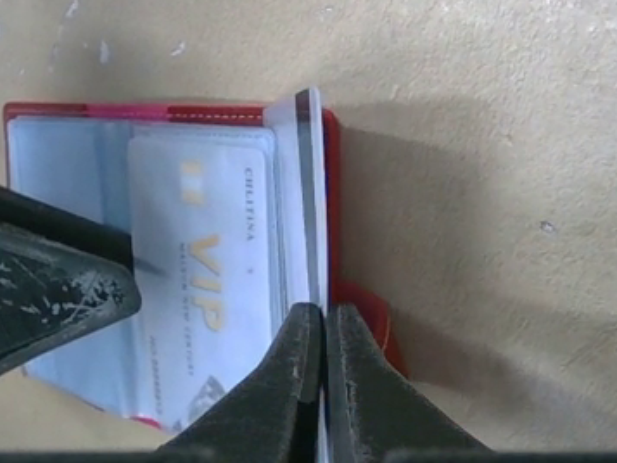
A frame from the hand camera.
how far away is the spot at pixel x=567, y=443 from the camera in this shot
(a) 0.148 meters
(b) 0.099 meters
(a)
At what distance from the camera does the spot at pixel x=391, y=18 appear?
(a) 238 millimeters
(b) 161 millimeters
(b)
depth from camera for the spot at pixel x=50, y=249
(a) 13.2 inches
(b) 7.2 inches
(b)
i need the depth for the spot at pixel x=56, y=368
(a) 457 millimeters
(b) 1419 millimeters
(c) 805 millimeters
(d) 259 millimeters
(d)
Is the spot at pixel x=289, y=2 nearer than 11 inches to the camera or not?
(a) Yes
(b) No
(a)
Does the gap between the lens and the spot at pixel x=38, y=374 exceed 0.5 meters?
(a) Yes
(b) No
(b)
